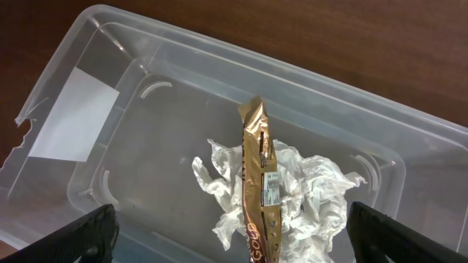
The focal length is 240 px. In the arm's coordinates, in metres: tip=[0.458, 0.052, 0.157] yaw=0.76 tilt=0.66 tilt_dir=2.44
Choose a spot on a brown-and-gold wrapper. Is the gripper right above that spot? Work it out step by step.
Brown-and-gold wrapper: pixel (260, 183)
Spot straight below the gripper: (244, 197)
Error right in the picture ≈ 0.014 m
Error up in the picture ≈ 0.012 m
Picture right, in the arm's axes = (cos(yaw), sin(yaw)) = (cos(0.76), sin(0.76)) = (0.725, 0.689)
Picture up, in the arm's axes = (-sin(yaw), cos(yaw)) = (-0.689, 0.725)
Move = error right × picture right + error up × picture up = 0.014 × (0.725, 0.689) + 0.012 × (-0.689, 0.725) = (0.002, 0.018) m
Target = tip + move = (0.458, 0.052) + (0.002, 0.018) = (0.460, 0.070) m
Distance to move = √(0.002² + 0.018²) = 0.018 m
Lined up (within 0.02 m)? 0.018 < 0.02, so yes
